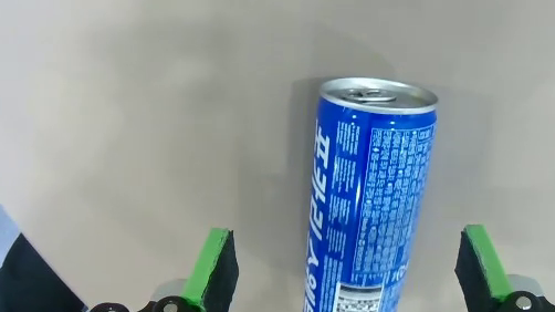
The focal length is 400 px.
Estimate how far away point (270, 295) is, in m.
0.242
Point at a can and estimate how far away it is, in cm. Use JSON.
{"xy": [376, 125], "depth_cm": 15.0}
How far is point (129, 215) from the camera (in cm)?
23.1
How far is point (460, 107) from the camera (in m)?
0.195
